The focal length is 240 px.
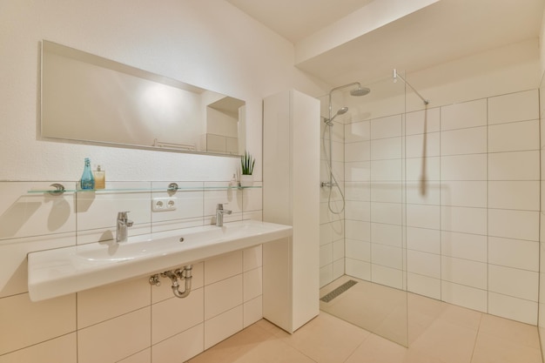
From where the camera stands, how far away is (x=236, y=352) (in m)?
1.68

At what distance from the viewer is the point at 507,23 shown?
1787 mm

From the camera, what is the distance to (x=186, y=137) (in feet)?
5.36

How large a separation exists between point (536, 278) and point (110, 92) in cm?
333

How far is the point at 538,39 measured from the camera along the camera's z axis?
1.93 metres

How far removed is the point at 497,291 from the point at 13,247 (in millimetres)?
3340

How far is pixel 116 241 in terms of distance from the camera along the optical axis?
128 centimetres

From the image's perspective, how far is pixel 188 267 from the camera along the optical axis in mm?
1393

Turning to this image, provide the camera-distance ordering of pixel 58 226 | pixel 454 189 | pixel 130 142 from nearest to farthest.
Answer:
pixel 58 226 < pixel 130 142 < pixel 454 189

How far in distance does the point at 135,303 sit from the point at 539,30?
3434 mm

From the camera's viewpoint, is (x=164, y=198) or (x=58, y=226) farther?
(x=164, y=198)

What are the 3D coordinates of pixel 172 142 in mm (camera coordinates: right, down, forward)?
(-645, -254, 1563)

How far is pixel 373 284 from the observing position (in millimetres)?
2424

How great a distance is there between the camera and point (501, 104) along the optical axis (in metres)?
2.08

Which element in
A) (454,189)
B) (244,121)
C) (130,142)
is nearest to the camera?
(130,142)

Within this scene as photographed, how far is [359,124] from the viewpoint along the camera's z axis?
2.43 metres

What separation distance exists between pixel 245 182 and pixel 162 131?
0.66m

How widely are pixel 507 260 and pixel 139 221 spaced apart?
2.89m

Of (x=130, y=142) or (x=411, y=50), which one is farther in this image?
(x=411, y=50)

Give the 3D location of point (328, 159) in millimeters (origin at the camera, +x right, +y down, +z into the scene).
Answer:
(573, -222, 2463)

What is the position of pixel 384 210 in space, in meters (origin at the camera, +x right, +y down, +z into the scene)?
(1.04, 0.27, 2.25)

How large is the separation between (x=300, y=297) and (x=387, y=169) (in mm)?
1383

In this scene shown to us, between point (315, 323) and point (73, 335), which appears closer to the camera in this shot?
point (73, 335)
